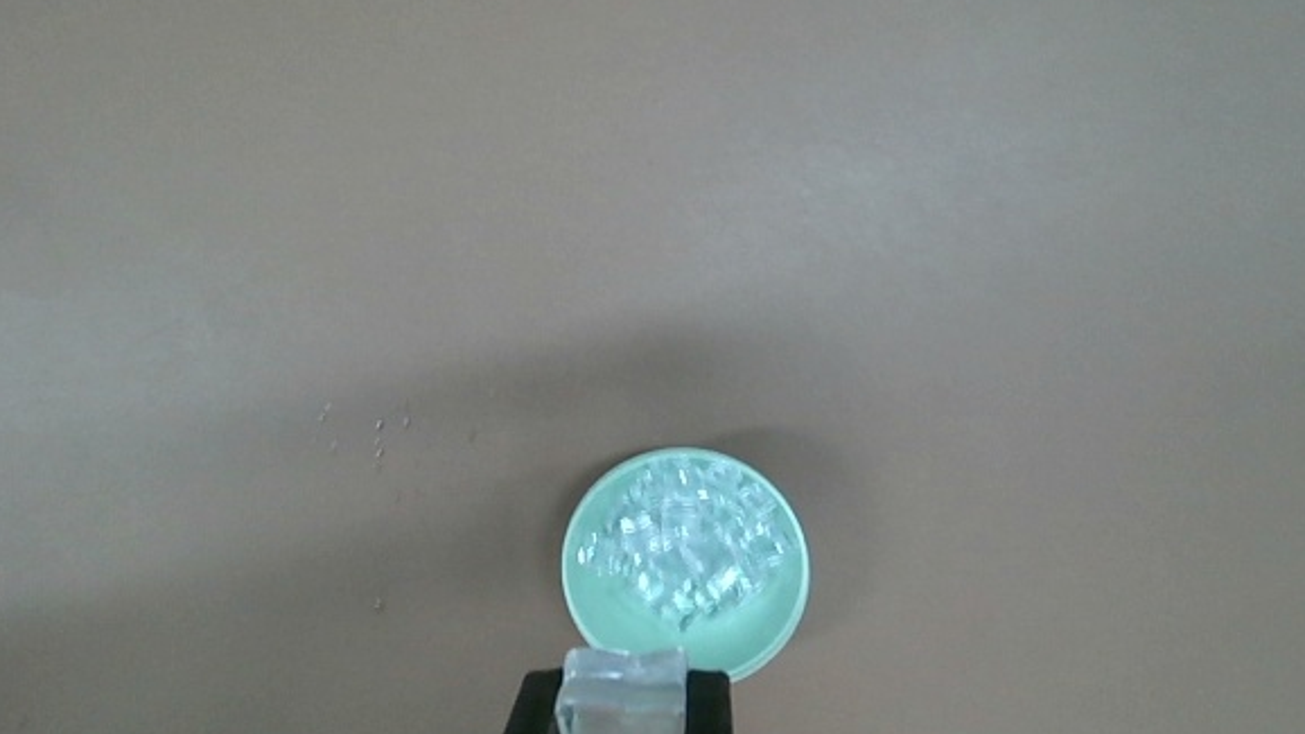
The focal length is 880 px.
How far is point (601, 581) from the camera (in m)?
0.496
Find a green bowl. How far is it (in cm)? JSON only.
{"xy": [746, 635], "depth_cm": 49.1}
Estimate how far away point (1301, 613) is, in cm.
50.9
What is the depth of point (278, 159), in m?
0.503
